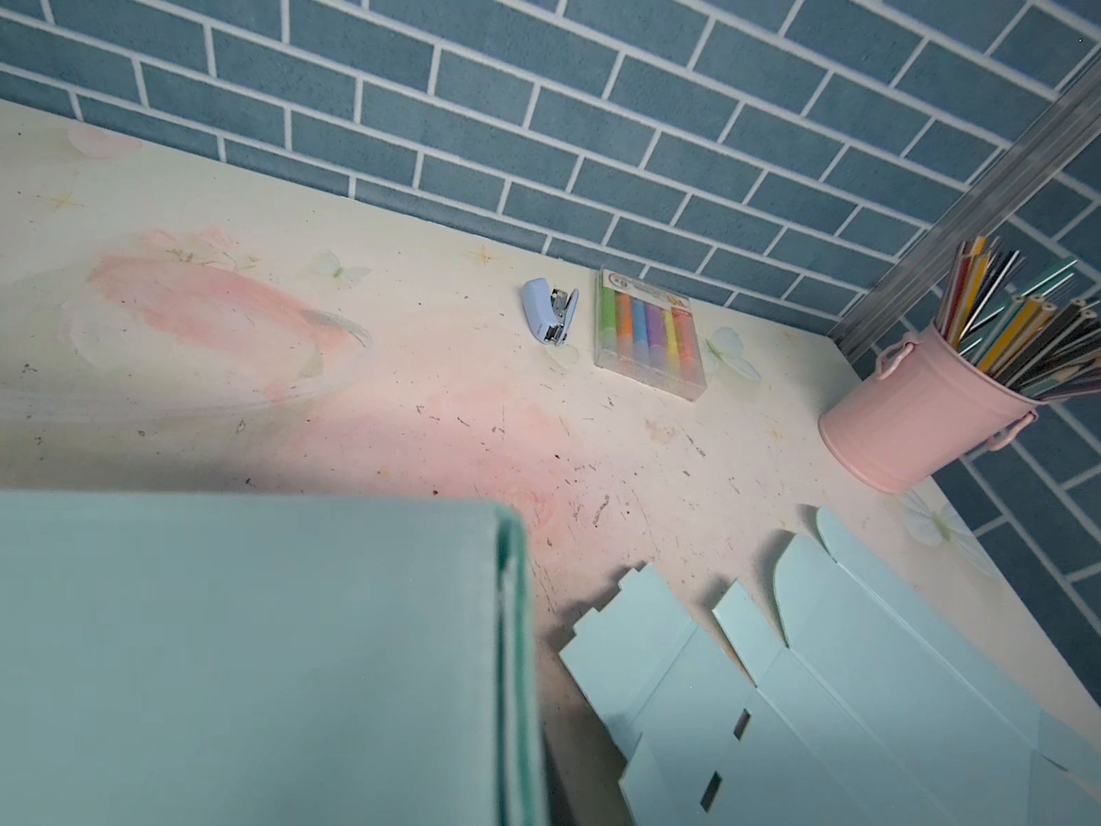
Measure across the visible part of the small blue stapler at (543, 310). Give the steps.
Physical size: about 4.4 cm
Edge pixels: (523, 303), (571, 320)
Apparent size = sqrt((571 - 523)^2 + (320 - 303)^2) = 51 px
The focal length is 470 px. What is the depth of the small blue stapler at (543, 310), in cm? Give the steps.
Distance = focal length * physical size / apparent size = 470 * 4.4 / 51 = 40.5 cm
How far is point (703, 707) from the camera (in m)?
0.247
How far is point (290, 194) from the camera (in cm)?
44.2
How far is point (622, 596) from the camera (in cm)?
26.6
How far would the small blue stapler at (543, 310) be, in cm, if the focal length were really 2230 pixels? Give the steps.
Distance = focal length * physical size / apparent size = 2230 * 4.4 / 51 = 192.4 cm
